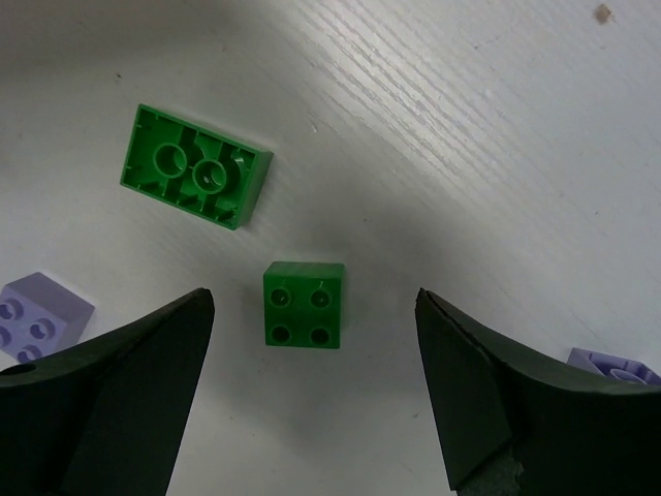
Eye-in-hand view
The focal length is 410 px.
[INFO] nearer item, the spot at pixel [202, 469] vs the small green brick at pixel [303, 305]: the small green brick at pixel [303, 305]
[INFO] the longer green brick at pixel [195, 177] distance to camera: 5.9 inches
[INFO] the small green brick at pixel [303, 305] → the longer green brick at pixel [195, 177] length: 2.5 inches
[INFO] distance from camera to the spot at pixel [120, 376]: 3.3 inches
[INFO] the spot at pixel [189, 180] distance from viewpoint: 6.2 inches
[INFO] depth to the spot at pixel [121, 351]: 3.4 inches
